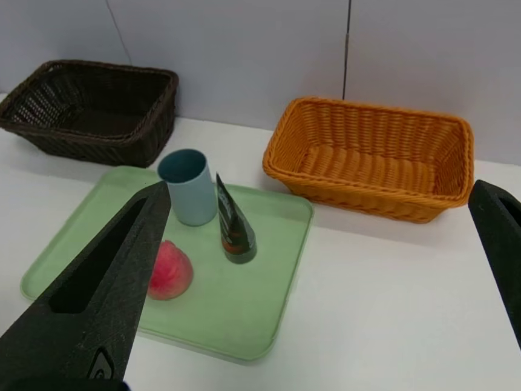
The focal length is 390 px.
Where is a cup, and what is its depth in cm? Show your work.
Position in the image: (183, 167)
Opposite edges: (175, 151), (205, 223)
Size in pixels = sqrt((205 - 175)^2 + (223 - 151)^2) = 78 px
Actual size: about 11.7 cm
Distance = focal length * actual size / size in pixels = 390 * 11.7 / 78 = 58.5 cm
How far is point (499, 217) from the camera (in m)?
0.102
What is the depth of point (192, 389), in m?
0.460
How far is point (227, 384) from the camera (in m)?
0.462
